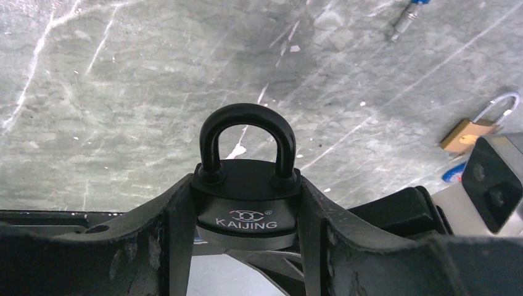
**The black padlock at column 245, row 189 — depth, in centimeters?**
The camera is 12.3 cm from the black padlock at column 245, row 189.

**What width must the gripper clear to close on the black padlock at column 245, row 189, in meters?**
It's about 0.052 m across.

